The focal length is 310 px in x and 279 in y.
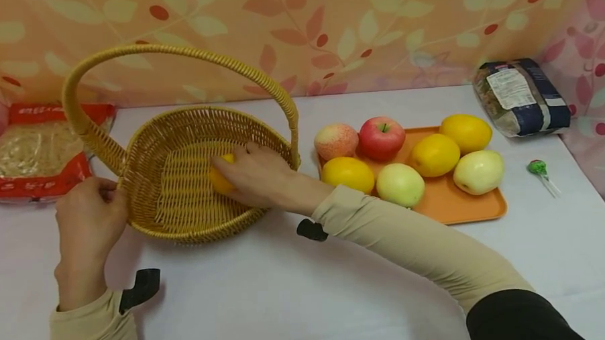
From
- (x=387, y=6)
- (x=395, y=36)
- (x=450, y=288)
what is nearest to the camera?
(x=450, y=288)

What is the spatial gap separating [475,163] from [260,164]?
13.67 inches

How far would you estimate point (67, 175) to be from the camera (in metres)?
0.516

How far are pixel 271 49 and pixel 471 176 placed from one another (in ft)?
1.370

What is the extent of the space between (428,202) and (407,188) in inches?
3.68

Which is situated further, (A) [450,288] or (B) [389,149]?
(B) [389,149]

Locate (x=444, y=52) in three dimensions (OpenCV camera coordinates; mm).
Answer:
(285, -260, 617)

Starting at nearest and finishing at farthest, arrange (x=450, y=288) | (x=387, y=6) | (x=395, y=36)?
(x=450, y=288), (x=387, y=6), (x=395, y=36)

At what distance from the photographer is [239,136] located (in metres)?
0.571

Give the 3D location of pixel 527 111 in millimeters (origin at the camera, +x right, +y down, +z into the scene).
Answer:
(431, -123, 575)

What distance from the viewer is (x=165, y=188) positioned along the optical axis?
0.535 meters

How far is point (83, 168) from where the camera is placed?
0.516 meters

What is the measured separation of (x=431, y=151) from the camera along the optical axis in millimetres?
503

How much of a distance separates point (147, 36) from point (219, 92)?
16.3 centimetres

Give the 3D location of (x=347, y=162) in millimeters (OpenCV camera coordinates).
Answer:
(71, -13, 487)

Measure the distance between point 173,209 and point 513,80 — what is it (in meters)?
0.691

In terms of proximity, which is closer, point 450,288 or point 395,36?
point 450,288

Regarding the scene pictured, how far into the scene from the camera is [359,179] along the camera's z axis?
47.2 centimetres

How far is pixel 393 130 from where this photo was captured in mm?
528

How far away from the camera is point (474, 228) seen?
490 millimetres

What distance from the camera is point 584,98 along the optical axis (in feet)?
1.831

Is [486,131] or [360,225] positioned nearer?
[360,225]

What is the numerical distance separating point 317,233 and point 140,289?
0.739 feet
